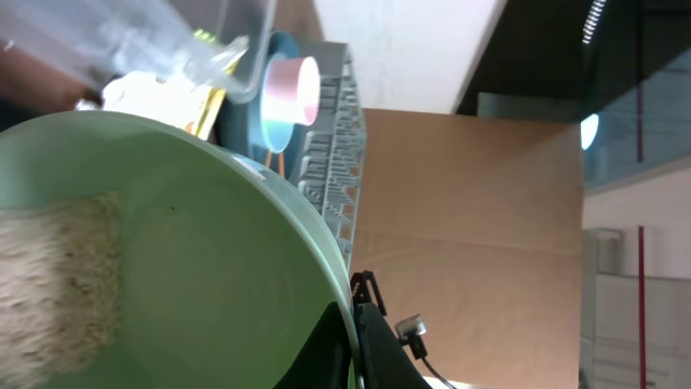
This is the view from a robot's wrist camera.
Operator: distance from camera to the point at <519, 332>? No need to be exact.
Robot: around 42 in
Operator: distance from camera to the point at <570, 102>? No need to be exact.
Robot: around 45 in
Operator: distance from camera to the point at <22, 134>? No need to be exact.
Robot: around 3 in
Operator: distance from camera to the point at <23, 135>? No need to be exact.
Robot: around 3 in
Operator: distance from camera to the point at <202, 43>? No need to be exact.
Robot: around 6 in
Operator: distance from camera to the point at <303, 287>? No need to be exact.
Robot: around 4 in
